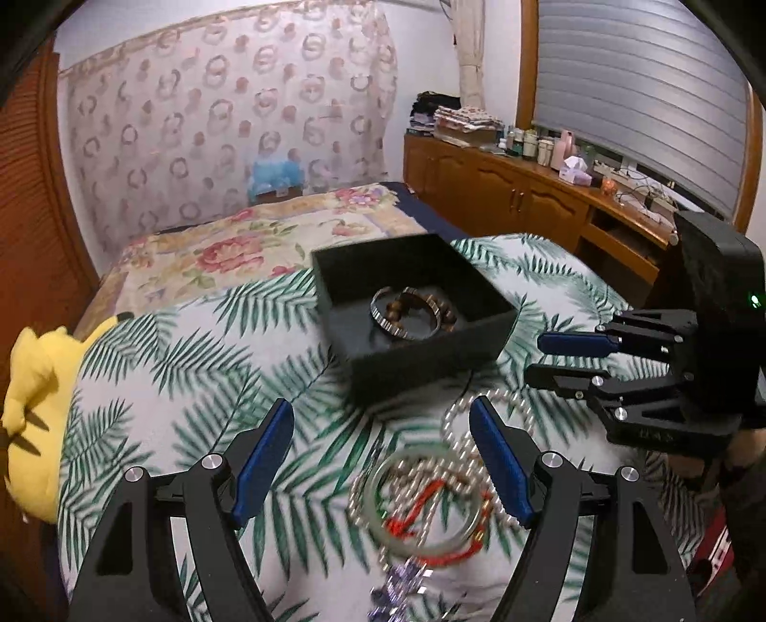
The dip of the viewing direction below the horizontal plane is 42 degrees.
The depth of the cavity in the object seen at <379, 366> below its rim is 2.2 inches.
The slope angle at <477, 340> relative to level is 88 degrees.
